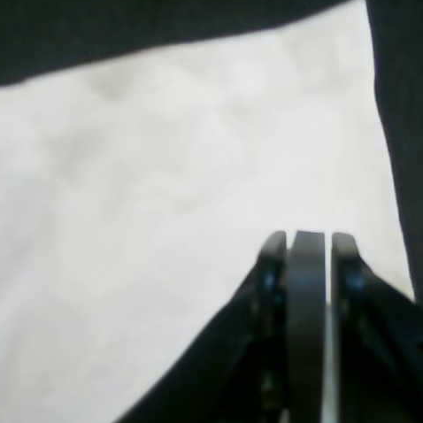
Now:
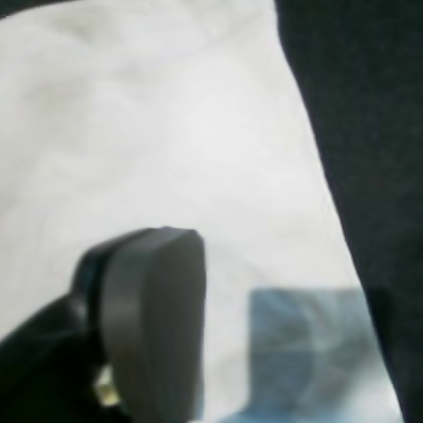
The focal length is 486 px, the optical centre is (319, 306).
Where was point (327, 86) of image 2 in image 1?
[406, 135]
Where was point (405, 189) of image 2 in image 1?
out of view
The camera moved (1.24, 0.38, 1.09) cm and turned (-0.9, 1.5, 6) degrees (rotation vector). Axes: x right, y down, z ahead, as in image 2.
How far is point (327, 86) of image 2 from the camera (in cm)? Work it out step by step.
In image 1: (406, 135)
Lens distortion: small
With the camera's turn undone = (406, 135) rotated by (0.9, -1.5, -6) degrees = (375, 120)
Disparity in x = 375 − 327 = 48 px
Pixels from centre = 375 − 319 = 56 px
Depth = (focal length × move right − pixels from centre × move ahead) ÷ disparity = (486 × 1.24 − 56 × 1.09) ÷ 48 = (602.64 − 61.04) ÷ 48 = 541.6 ÷ 48 = 11.3 cm
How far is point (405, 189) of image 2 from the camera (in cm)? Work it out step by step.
In image 1: out of view, so can't triangulate
Depth by eye ≈ 11.7 cm
